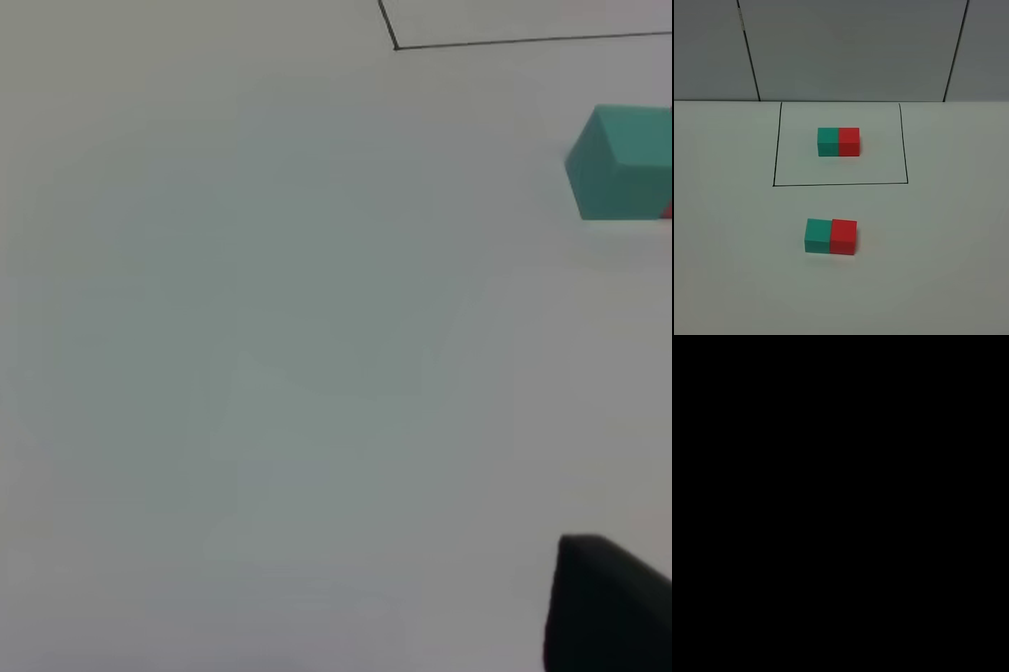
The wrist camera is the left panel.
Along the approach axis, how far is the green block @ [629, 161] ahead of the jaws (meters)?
Something like 0.273 m.
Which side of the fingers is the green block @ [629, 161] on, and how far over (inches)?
About 7.9 in right.
